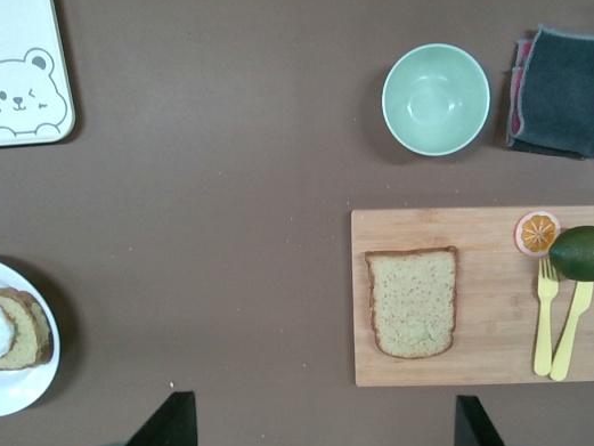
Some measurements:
how wide the green bowl is? Round it.
0.12 metres
How far is the cutting board @ (490, 351) from me, looking through this camera? Round it.
0.58 metres
